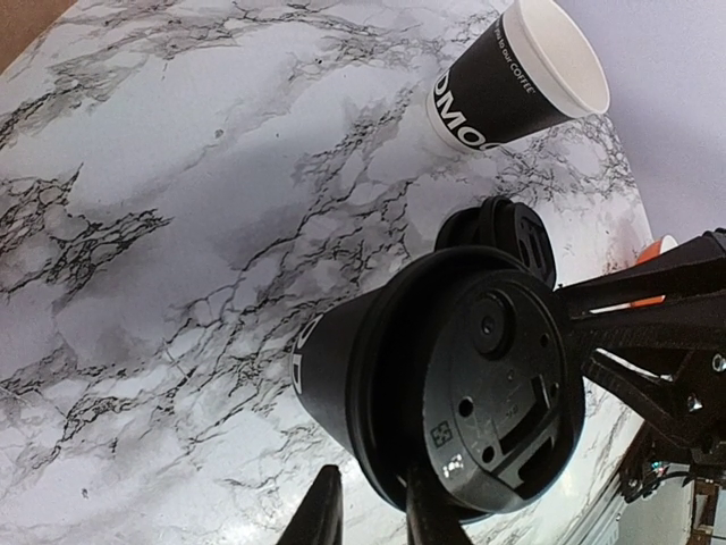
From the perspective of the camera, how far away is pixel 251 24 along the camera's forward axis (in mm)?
204

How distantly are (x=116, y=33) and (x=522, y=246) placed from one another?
0.949 feet

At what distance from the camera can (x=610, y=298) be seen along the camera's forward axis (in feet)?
0.429

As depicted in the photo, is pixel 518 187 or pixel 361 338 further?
pixel 518 187

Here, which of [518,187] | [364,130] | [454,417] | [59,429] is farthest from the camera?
[518,187]

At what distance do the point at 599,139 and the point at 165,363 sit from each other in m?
0.508

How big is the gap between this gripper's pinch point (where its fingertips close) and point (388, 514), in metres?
0.146

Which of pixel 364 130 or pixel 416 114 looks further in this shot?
pixel 416 114

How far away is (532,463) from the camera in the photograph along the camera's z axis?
10.3cm

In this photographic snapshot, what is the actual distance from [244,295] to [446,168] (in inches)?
6.49

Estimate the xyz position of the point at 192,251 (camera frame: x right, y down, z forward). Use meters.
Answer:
(-0.088, -0.014, 0.176)

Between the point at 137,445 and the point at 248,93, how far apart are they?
0.199 m

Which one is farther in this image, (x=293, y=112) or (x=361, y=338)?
(x=293, y=112)

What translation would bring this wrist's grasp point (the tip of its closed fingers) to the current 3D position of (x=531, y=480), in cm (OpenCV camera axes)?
(4.9, 0.9, 0.7)

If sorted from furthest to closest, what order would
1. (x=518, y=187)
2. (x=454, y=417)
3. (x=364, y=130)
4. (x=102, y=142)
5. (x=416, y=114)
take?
(x=518, y=187) → (x=416, y=114) → (x=364, y=130) → (x=102, y=142) → (x=454, y=417)

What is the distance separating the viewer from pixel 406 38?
266 millimetres

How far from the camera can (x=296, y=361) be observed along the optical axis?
0.184 meters

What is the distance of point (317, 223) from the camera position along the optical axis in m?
0.210

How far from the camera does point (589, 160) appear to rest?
0.378 m

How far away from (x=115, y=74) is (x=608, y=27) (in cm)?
63.1

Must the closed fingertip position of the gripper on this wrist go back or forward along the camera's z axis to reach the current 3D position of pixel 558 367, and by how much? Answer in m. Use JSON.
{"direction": "forward", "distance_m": 0.019}

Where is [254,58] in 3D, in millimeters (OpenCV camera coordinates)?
(-71, -137, 203)

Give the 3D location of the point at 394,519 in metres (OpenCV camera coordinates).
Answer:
(0.015, 0.149, 0.207)

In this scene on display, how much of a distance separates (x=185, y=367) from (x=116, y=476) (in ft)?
0.224

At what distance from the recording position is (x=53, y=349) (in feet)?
0.447

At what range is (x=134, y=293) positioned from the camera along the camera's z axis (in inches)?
6.29

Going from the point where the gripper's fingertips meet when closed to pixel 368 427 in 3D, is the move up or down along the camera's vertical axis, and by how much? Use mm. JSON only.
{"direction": "up", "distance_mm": 17}
